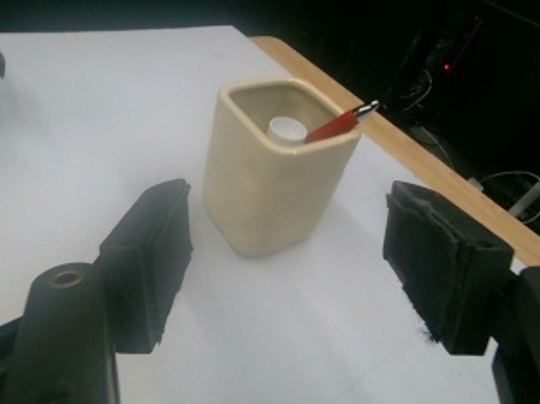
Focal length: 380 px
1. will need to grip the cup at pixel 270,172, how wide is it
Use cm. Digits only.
9.3
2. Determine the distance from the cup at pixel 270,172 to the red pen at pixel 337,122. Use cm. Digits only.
6.1
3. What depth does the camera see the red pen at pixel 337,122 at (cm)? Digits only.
24.8
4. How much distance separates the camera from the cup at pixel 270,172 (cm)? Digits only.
22.5
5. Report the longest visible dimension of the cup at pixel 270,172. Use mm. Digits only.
133
